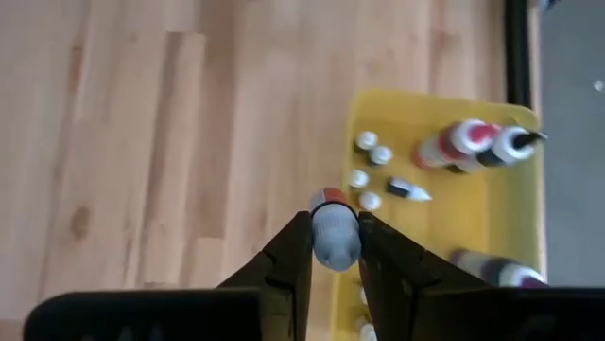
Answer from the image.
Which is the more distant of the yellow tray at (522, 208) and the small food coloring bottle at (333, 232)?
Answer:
the yellow tray
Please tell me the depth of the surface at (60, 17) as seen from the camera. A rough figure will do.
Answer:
36 cm
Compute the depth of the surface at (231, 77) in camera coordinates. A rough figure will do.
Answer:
36 cm
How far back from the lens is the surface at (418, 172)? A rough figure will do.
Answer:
35 cm
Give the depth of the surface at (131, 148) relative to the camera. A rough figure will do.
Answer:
34 cm
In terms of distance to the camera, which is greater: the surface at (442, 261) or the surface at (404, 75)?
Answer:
the surface at (404, 75)
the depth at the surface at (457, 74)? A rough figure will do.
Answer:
38 cm
